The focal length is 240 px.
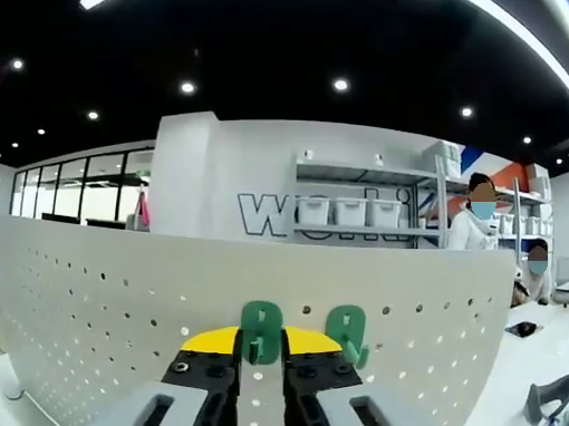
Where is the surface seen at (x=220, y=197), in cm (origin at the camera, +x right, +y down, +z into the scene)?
(-73.2, -17.5, 263.3)

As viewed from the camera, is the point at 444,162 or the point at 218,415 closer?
the point at 218,415

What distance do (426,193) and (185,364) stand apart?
312.7cm

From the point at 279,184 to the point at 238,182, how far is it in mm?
474

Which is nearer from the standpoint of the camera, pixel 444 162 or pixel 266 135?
pixel 444 162

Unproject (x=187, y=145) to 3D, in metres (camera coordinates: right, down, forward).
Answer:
(-1.081, -0.778, 2.445)

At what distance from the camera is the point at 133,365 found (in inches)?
5.16

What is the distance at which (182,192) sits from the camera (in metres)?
2.37

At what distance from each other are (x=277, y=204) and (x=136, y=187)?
2252 millimetres

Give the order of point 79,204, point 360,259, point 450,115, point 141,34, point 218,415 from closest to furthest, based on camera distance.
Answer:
point 218,415, point 360,259, point 141,34, point 450,115, point 79,204

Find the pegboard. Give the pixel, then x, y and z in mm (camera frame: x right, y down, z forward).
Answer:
(102,312), at (-147, 82, 137)

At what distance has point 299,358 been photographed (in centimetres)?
8.2

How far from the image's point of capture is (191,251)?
0.14 metres

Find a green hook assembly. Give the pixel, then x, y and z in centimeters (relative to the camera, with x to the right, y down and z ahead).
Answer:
(261, 331), at (-1.3, 7.3, 13.1)

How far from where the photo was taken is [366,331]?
0.13 meters

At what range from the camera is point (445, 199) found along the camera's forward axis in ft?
6.29

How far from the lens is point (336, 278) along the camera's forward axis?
135 millimetres

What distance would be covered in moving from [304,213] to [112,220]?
10.089ft

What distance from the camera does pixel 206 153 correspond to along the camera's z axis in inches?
97.57
